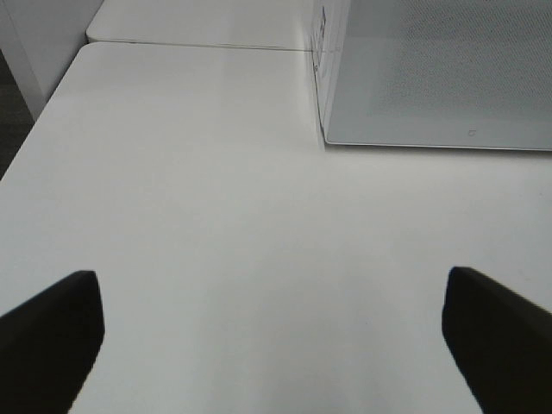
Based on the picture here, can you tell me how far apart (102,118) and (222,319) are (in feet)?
1.009

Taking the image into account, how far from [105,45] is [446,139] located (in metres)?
0.494

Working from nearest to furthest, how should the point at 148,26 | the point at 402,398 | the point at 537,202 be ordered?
the point at 402,398 < the point at 537,202 < the point at 148,26

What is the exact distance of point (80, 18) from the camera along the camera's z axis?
2.096 ft

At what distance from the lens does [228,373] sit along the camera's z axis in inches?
12.53

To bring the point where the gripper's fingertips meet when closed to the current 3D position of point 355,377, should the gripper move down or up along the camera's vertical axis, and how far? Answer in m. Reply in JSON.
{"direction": "down", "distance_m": 0.108}

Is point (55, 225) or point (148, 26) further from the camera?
point (148, 26)

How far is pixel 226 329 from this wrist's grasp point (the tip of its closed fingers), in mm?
238

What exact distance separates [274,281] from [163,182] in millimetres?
167

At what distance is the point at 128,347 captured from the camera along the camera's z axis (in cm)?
33.1

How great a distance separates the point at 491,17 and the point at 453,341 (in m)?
0.344

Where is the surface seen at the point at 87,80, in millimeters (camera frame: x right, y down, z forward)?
(-250, -144, 575)

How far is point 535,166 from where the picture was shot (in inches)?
18.38

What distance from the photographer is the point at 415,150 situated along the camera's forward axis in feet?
1.593

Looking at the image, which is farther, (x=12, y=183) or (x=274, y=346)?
(x=12, y=183)

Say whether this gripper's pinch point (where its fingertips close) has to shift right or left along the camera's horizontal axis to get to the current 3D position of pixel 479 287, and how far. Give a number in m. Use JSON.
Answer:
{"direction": "right", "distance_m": 0.050}

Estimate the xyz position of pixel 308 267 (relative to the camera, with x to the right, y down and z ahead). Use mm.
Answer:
(31, 71, 382)

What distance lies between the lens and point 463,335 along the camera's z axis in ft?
0.366

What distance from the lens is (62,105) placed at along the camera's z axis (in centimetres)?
53.7

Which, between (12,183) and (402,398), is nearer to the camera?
(402,398)

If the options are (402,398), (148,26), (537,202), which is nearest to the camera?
(402,398)

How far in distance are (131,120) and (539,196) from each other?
0.461 meters

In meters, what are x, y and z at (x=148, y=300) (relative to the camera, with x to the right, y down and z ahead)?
(-0.105, 0.094, 0.358)

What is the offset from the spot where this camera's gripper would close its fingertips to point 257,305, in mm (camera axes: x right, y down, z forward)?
(-14, 66, 235)

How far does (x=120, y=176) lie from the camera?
455 mm

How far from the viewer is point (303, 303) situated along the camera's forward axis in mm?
358

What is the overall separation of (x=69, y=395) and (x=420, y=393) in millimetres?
278
